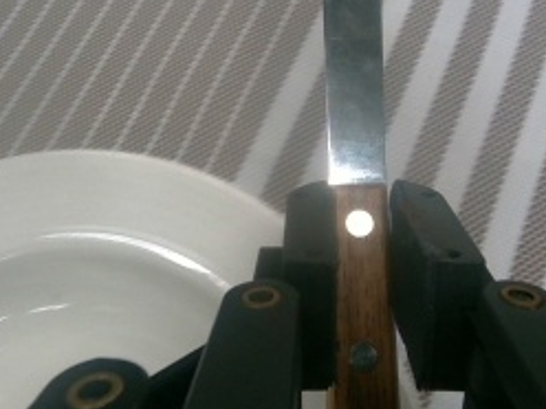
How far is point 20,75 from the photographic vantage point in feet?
0.685

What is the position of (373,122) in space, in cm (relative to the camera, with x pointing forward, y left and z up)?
(9.5, -2.0, 1.7)

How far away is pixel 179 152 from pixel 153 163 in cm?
4.2

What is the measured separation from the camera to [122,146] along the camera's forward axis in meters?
0.192

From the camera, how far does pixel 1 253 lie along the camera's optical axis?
153mm

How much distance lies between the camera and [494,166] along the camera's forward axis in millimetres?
166

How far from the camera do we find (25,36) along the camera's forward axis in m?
0.215

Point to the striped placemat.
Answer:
(536, 75)

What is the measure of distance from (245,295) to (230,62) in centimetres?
14.3

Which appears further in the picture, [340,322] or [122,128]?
[122,128]

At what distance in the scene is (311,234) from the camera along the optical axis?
0.084 meters

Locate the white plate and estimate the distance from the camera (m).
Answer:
[51,260], 0.154 m

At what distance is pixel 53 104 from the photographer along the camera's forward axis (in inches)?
7.96

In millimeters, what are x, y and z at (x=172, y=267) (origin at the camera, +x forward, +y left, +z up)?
(144, 29, -18)

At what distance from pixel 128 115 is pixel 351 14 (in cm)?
12.1

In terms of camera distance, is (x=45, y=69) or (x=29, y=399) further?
(x=45, y=69)

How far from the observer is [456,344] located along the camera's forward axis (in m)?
0.073

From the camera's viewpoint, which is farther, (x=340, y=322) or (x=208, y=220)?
(x=208, y=220)
